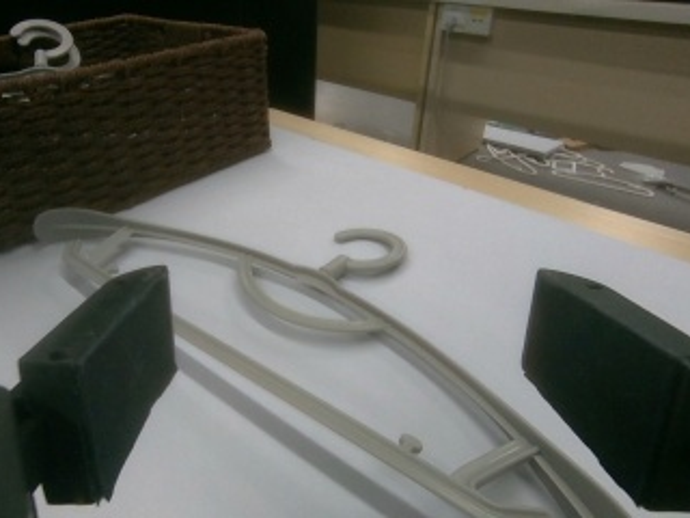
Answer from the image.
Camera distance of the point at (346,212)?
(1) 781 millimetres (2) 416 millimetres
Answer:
2
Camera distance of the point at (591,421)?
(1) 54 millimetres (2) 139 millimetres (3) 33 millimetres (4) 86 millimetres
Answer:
4
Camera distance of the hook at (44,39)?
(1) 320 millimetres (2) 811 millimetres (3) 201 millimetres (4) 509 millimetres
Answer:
4
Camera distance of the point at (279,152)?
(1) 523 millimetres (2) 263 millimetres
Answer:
1
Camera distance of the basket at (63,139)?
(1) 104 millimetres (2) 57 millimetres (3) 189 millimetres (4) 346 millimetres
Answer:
4
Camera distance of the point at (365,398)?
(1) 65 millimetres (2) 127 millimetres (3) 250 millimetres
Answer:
3
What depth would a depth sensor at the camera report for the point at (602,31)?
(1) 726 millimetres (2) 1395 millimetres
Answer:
2
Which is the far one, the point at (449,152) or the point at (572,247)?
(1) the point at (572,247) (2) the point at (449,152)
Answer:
2
